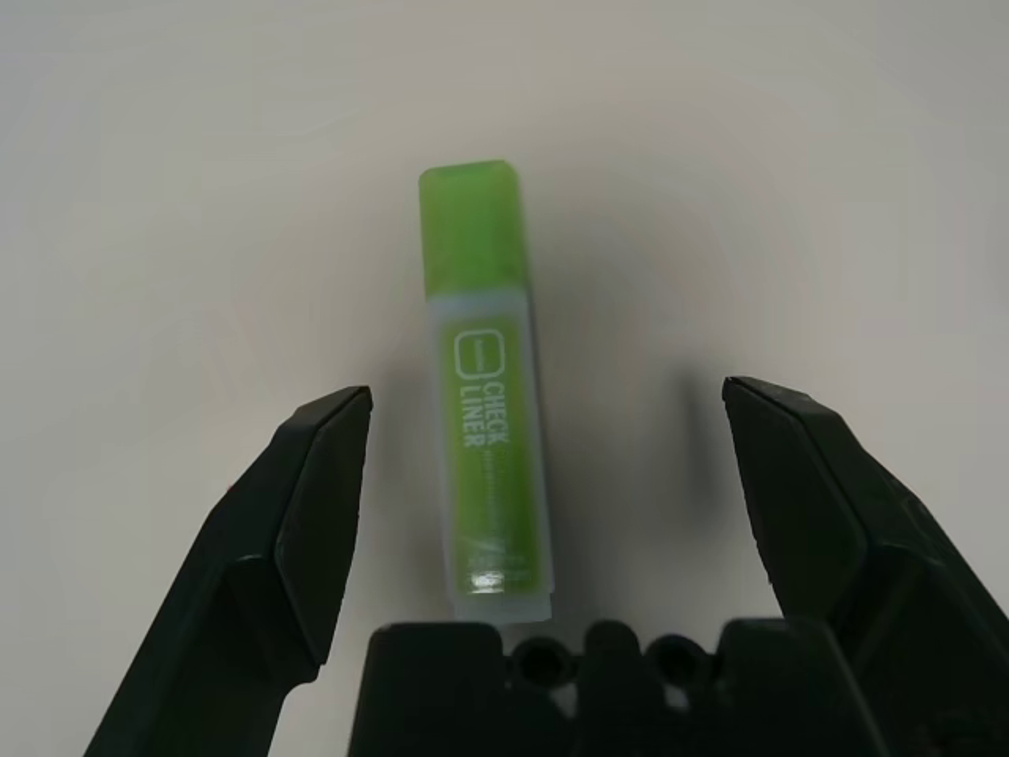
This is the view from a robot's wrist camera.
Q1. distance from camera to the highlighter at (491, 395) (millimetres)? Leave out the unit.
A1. 146

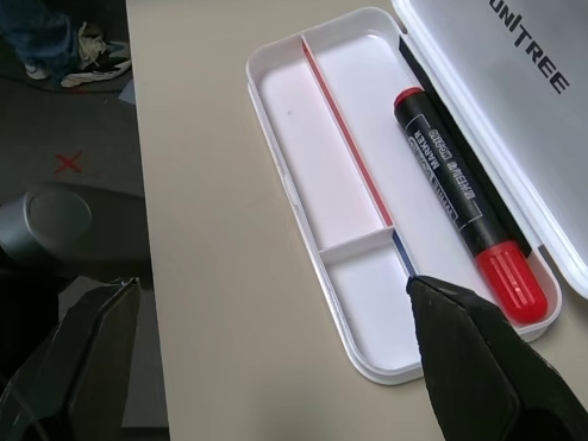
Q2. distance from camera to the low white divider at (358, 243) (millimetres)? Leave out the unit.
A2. 211

